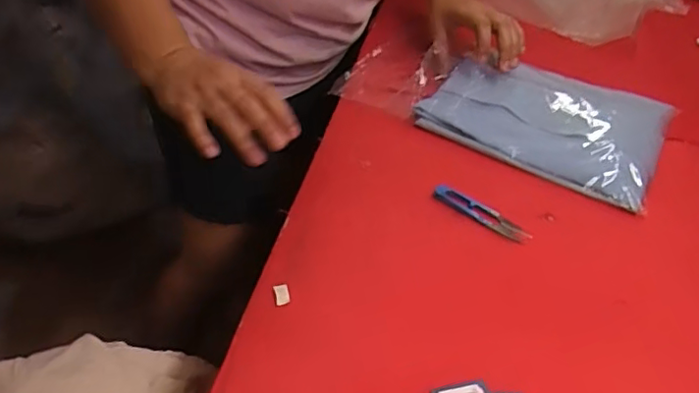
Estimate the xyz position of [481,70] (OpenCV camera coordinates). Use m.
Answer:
(0.166, -0.159, 0.751)

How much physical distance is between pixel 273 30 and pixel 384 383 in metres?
0.47

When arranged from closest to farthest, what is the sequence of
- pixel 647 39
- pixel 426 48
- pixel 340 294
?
pixel 340 294 → pixel 426 48 → pixel 647 39

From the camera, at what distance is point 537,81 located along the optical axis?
756mm

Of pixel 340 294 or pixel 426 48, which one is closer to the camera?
pixel 340 294

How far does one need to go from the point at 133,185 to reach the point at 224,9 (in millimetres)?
786

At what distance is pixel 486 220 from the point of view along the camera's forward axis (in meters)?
0.60

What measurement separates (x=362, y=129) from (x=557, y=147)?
0.22m

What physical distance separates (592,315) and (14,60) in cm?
133.5

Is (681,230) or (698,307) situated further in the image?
(681,230)

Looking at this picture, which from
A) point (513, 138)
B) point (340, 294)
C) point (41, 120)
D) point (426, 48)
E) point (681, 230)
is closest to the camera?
point (340, 294)

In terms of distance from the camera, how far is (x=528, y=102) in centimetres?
71.9

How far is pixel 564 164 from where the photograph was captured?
0.66 metres

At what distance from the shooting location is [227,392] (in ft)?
1.46

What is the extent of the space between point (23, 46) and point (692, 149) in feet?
4.30

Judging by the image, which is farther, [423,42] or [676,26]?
[676,26]

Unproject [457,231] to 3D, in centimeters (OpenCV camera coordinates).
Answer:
(10.9, 3.5, 60.1)

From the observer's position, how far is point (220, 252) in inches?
35.73

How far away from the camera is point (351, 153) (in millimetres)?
652

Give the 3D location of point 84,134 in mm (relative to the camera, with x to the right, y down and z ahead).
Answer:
(-615, -145, 1390)

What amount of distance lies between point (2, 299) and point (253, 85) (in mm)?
988

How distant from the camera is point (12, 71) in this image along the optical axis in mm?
1371

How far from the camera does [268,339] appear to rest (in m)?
0.49
